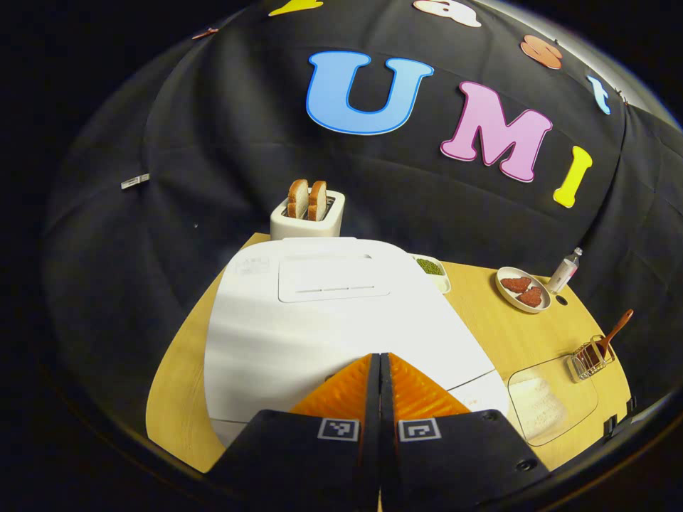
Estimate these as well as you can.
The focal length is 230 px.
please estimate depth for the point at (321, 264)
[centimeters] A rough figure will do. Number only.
26

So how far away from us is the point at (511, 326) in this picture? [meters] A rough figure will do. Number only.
0.40

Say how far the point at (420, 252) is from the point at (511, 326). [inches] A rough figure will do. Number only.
15

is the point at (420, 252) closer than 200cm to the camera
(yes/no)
yes

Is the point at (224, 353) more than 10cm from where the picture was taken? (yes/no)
yes

